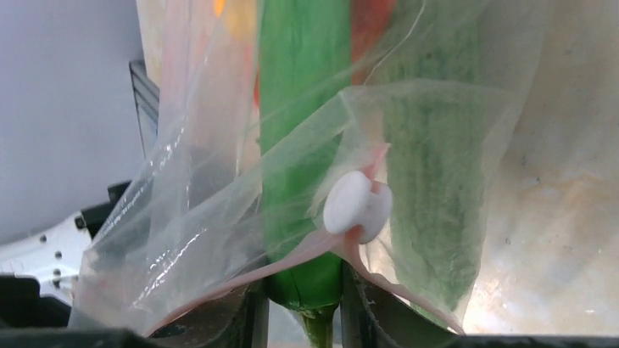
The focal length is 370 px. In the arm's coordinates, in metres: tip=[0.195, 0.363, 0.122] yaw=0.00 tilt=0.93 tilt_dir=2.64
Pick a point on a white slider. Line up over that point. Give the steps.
White slider: at (356, 207)
Spot straight below the gripper: (425, 200)
Error right in the picture ≈ 0.032 m, after correcting for the viewing angle (in raw pixels, the point is left of the landing spot)
Error up in the picture ≈ 0.038 m
Picture right, in the arm's axes = (cos(yaw), sin(yaw)) = (cos(0.00), sin(0.00)) = (1.000, 0.000)
Picture up, in the arm's axes = (-sin(yaw), cos(yaw)) = (0.000, 1.000)
Move = error right × picture right + error up × picture up = 0.032 × (1.000, 0.000) + 0.038 × (0.000, 1.000) = (0.032, 0.038) m
Goal = tip + move = (0.195, 0.363) + (0.032, 0.038) = (0.227, 0.401) m
Length of the move = √(0.032² + 0.038²) = 0.050 m
Lined up before the move (within 0.02 m)? 0.050 ≥ 0.02, so no
